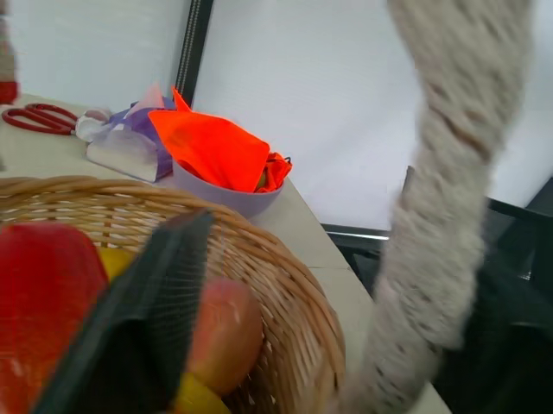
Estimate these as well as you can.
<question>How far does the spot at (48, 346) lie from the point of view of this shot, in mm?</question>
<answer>around 96 mm</answer>
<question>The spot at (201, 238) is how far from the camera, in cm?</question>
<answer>around 9.1 cm</answer>
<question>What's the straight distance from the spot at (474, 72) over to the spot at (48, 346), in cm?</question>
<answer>around 13.4 cm</answer>
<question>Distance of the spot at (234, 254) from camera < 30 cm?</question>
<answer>yes</answer>
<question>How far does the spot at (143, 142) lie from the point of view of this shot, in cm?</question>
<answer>around 40.4 cm</answer>
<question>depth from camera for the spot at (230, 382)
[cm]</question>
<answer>around 16.7 cm</answer>
